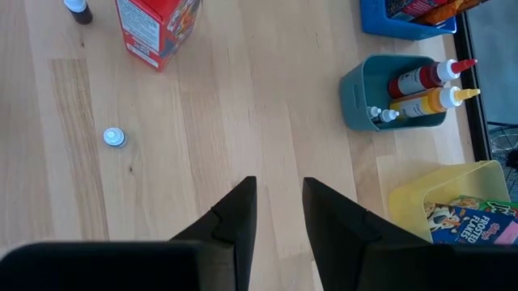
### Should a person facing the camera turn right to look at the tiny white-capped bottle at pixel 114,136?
yes

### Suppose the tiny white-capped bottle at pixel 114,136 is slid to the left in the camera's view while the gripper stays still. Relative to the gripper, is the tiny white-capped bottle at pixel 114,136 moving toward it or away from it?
away from it

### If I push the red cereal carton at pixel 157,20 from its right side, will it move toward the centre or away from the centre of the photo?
away from the centre

